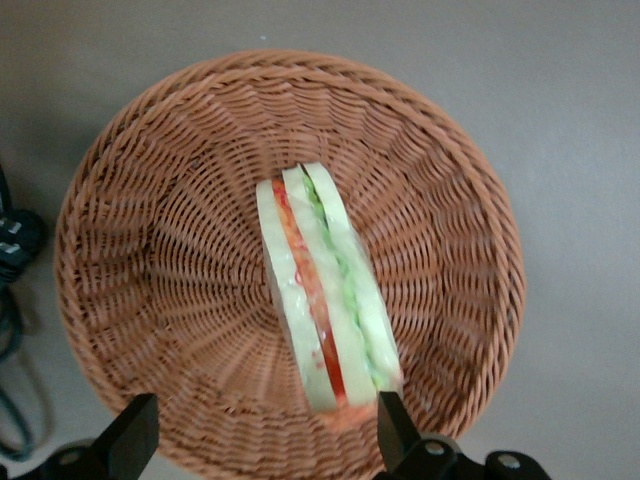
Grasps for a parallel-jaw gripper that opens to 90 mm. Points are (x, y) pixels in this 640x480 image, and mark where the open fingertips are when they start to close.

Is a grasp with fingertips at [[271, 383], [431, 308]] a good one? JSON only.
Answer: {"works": true}

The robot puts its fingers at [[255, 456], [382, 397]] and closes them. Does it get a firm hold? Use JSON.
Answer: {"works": false, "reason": "slips"}

